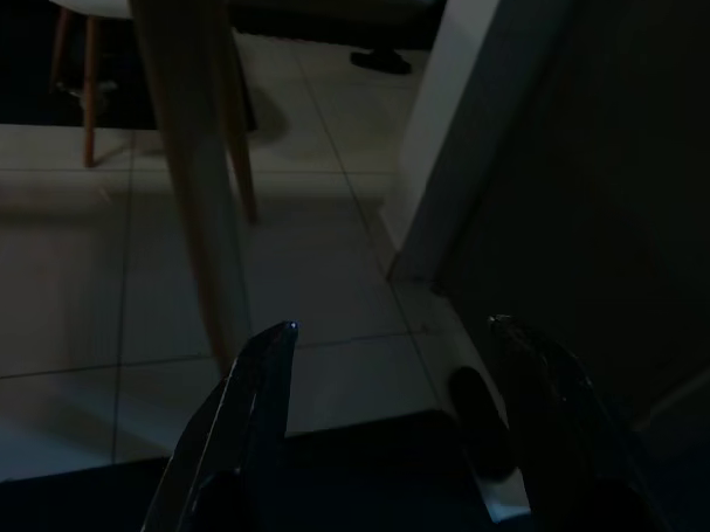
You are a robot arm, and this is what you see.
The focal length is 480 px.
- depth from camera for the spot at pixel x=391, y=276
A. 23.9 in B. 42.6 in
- B
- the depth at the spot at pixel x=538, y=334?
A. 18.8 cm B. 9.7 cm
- B
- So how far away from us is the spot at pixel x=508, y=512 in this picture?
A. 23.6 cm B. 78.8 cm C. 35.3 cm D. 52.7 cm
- B
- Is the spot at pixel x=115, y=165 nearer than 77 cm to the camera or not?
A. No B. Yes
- A
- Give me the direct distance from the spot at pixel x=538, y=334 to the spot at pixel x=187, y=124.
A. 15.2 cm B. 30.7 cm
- B
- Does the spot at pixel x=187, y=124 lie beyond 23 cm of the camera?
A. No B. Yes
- B
